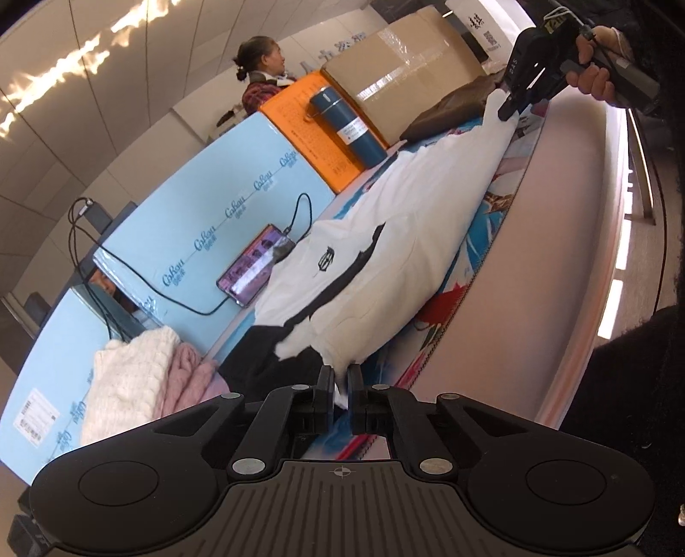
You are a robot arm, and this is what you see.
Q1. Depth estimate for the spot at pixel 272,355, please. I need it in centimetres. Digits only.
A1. 32.6

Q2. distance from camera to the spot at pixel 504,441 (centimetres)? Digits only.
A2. 6.4

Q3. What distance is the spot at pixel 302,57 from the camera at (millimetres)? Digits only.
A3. 4132

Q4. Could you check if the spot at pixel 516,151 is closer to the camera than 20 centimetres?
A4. no

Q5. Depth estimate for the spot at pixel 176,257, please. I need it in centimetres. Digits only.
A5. 51.7

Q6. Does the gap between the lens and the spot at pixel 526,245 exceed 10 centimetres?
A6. yes

